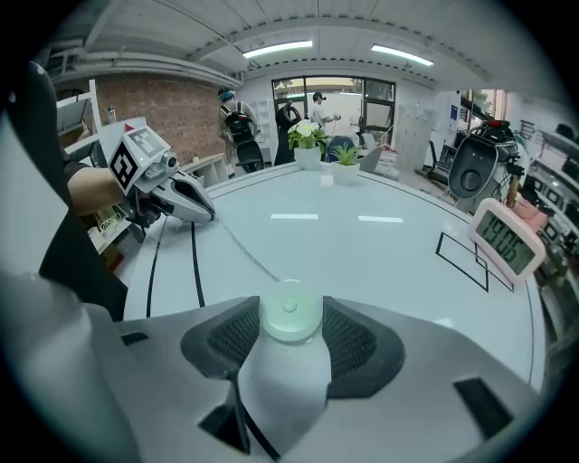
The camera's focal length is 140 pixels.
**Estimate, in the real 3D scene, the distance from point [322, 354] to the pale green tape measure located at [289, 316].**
3.9 centimetres

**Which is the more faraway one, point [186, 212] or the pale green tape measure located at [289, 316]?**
Point [186, 212]

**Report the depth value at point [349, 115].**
287.0 centimetres

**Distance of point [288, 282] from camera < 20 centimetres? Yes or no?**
Yes

